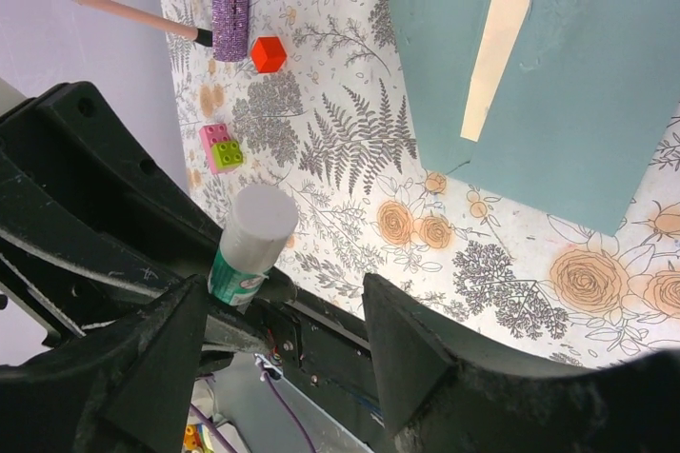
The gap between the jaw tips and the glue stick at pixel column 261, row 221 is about 40 millimetres.
